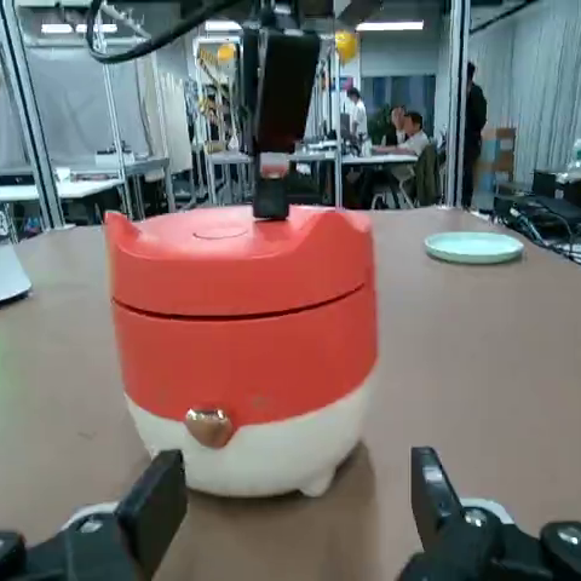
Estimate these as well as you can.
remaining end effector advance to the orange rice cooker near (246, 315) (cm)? 9.4 centimeters from the fingertips.
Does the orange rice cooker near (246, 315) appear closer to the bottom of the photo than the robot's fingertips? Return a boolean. False.
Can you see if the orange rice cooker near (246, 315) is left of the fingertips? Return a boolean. true
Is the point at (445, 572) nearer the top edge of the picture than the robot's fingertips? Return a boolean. False.
